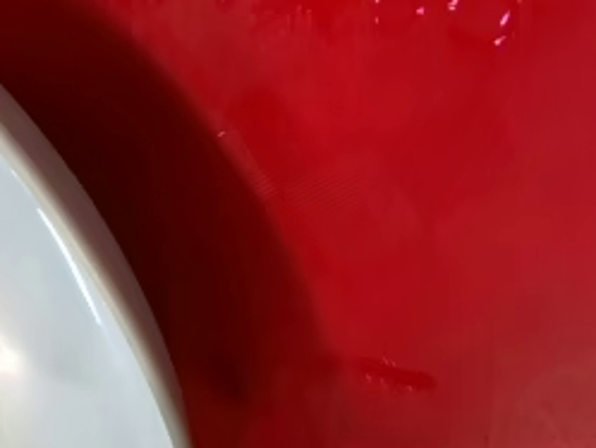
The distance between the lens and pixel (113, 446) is 4 in.
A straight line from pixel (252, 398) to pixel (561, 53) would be 2 in long.
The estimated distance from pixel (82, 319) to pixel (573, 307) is 2 in.
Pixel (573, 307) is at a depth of 4 in.
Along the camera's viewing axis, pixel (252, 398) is 4 in out.
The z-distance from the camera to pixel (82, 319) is 4 in.
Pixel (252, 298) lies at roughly 4 in from the camera.
